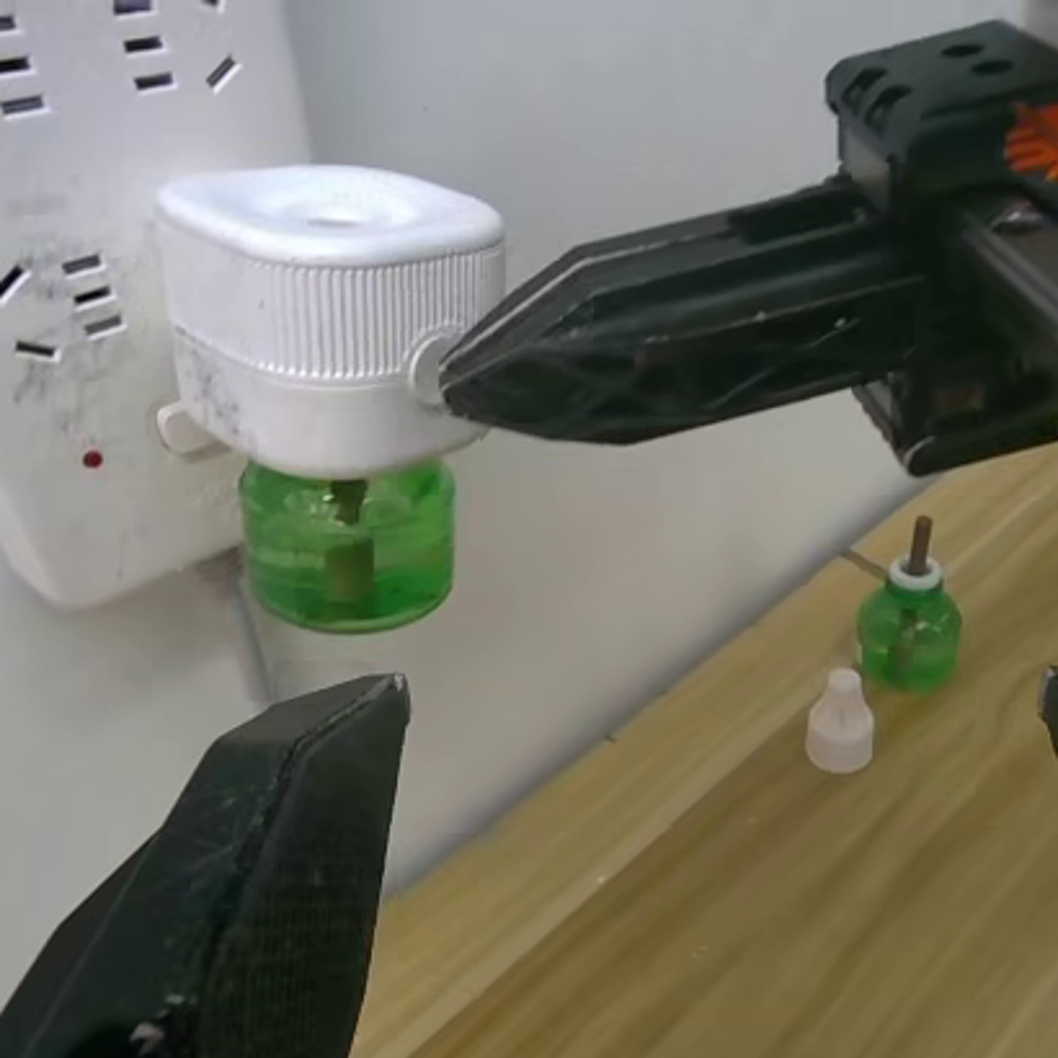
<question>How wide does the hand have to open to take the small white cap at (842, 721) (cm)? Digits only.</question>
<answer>2.6</answer>
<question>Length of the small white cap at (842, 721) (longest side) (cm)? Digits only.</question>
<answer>4.3</answer>
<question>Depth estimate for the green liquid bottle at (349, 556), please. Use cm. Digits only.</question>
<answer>19.6</answer>
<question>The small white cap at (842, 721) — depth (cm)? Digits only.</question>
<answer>41.6</answer>
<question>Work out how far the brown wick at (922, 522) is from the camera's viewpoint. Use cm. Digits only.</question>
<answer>44.3</answer>
